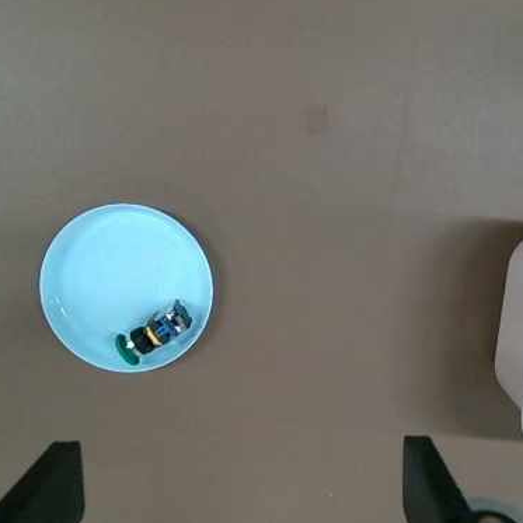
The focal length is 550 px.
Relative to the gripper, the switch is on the left.
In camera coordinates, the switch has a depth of 569 millimetres.
